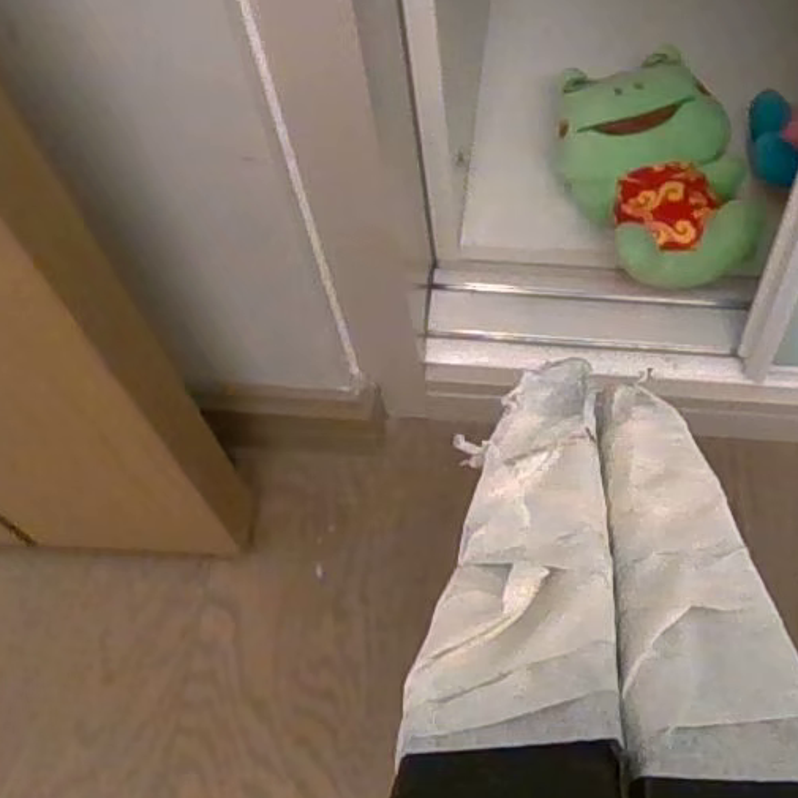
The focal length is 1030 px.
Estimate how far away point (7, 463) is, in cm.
58.6
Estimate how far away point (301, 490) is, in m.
0.78
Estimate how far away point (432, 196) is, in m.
0.73
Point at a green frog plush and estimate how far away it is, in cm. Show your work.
Pixel: (653, 177)
Edges: (614, 73), (697, 285)
Span in the image = √((697 − 614)² + (285 − 73)²) = 228 px
True span ≈ 16.8 cm
Distance = focal length × true span / span in the image = 1030 × 16.8 / 228 = 75.9 cm
